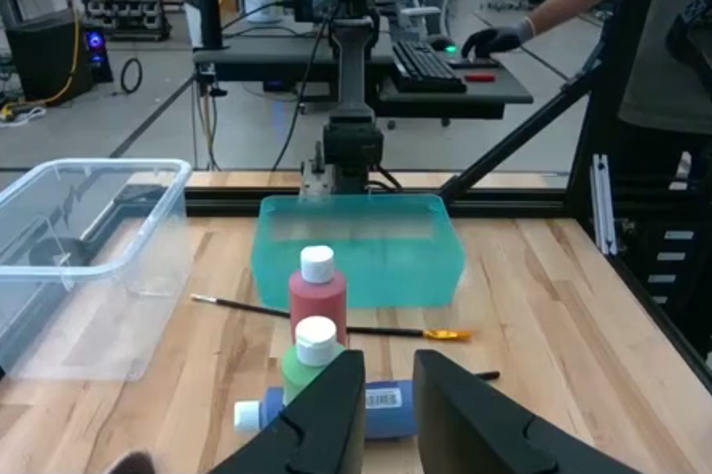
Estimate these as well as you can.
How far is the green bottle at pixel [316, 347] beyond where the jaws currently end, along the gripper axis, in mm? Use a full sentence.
Along the gripper's pointing direction, the green bottle at pixel [316, 347] lies ahead of the fingertips by 203mm.
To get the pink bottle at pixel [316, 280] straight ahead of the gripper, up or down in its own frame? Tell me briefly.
Go down.
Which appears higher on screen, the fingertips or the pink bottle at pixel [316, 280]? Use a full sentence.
The pink bottle at pixel [316, 280] is higher in the photo.
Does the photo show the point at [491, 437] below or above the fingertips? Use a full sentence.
The point at [491, 437] appears below the fingertips in the photo.
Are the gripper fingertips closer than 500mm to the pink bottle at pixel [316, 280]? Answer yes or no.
yes
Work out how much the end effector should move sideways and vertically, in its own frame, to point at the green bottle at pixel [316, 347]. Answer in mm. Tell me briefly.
Move the gripper 29mm to the left and 99mm down.
